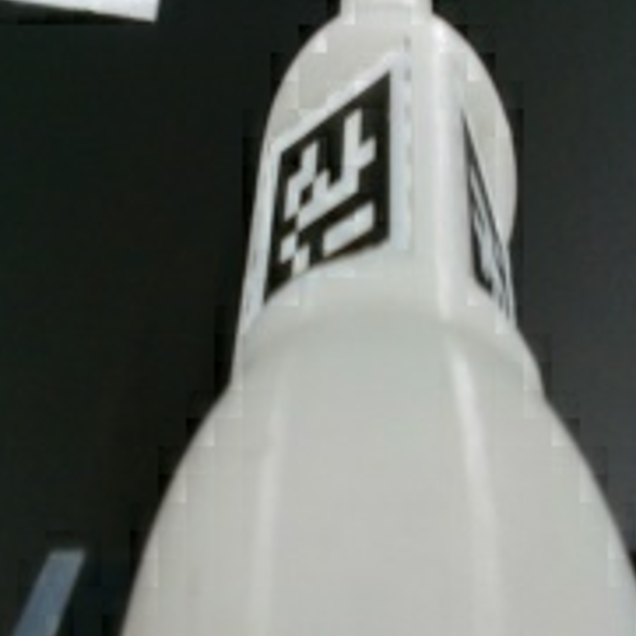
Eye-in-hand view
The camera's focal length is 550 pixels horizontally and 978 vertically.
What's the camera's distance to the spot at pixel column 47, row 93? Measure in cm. 17.2 centimetres
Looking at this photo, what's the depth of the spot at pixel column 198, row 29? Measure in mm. 180 millimetres
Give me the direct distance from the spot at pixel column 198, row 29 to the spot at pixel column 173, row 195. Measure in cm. 3.7 centimetres
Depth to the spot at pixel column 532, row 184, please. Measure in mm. 165 millimetres
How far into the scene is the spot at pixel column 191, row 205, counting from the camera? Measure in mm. 161 millimetres
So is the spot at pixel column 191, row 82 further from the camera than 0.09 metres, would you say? yes
